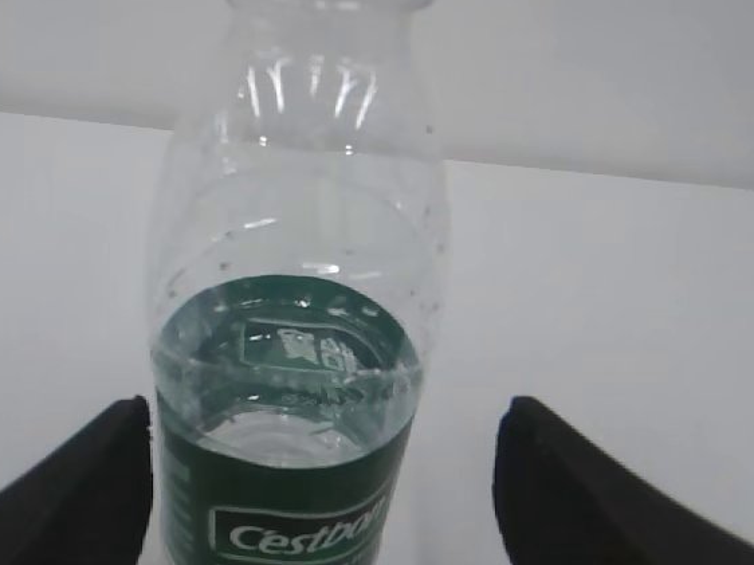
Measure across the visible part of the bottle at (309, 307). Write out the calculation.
Actual size ≈ 12.6 cm
Edge pixels: (148, 307), (440, 307)
Apparent size = 440 − 148 = 292 px
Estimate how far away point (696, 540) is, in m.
0.074
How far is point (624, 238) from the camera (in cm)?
35.4
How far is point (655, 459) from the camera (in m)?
0.232
